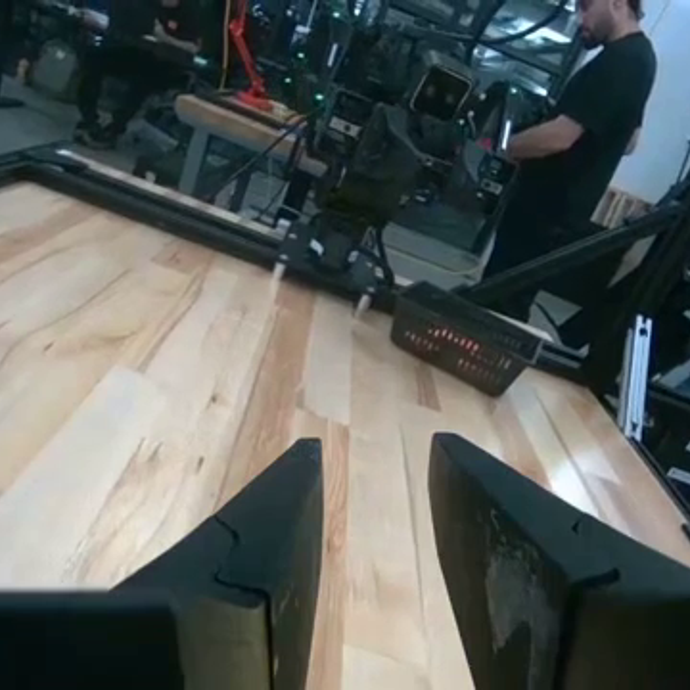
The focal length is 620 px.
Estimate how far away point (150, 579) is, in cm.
6.0
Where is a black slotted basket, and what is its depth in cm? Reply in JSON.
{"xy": [447, 332], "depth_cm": 62.9}
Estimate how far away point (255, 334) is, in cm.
56.3
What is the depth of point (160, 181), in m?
2.520
